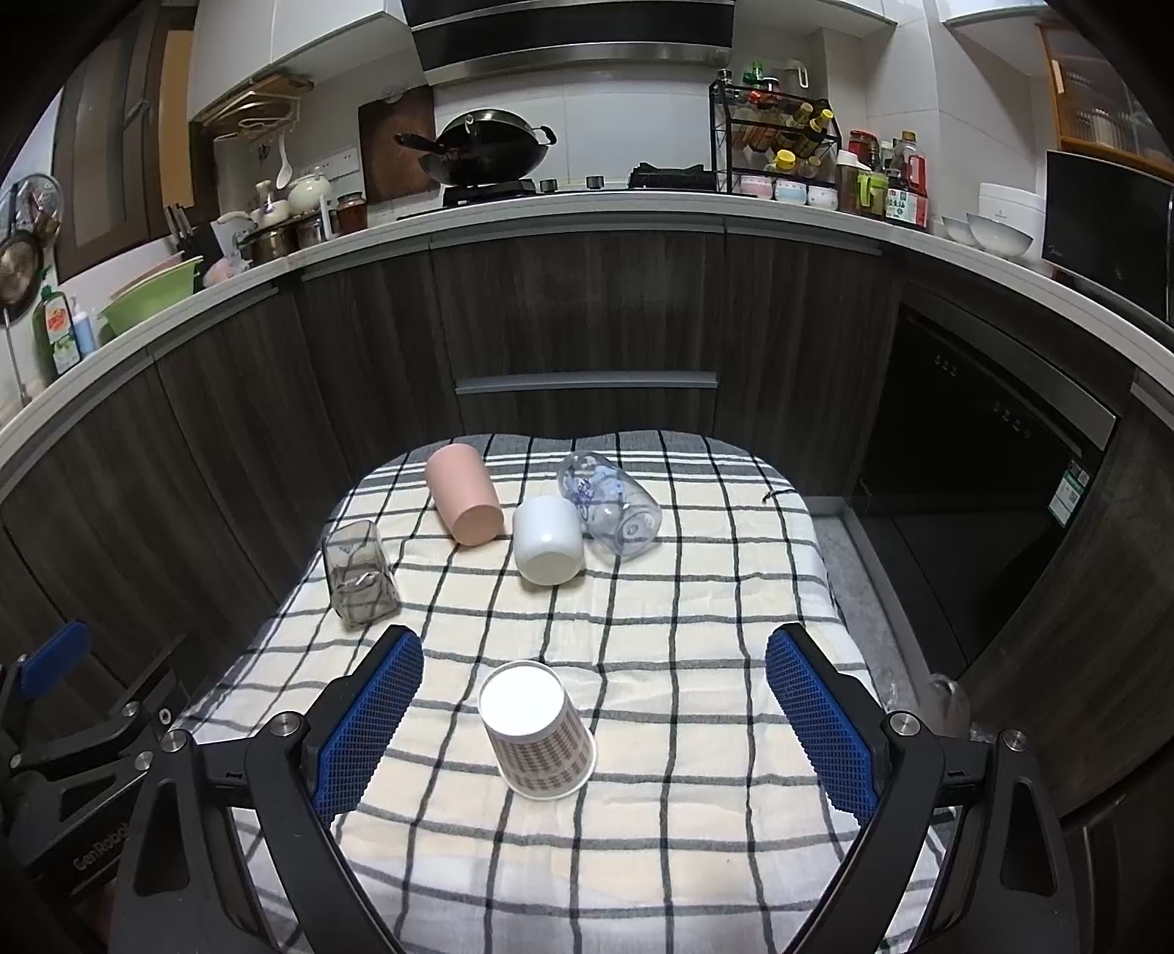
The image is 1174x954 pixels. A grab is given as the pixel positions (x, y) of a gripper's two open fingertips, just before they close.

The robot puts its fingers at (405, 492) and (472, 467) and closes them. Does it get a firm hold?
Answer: No

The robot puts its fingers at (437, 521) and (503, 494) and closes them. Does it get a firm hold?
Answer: Yes

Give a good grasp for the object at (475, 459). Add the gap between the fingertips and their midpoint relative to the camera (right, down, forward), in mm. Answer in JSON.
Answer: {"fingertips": [[428, 505], [499, 480]], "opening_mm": 86, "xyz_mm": [-145, -12, 490]}

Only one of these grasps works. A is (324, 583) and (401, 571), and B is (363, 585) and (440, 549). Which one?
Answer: A

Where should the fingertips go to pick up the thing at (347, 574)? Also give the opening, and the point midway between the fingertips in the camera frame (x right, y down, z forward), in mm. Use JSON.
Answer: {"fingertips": [[324, 586], [397, 557]], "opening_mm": 86, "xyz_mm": [-237, 70, 412]}

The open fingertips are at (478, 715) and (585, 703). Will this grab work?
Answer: Yes

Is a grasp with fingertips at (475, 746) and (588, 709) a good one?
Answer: Yes

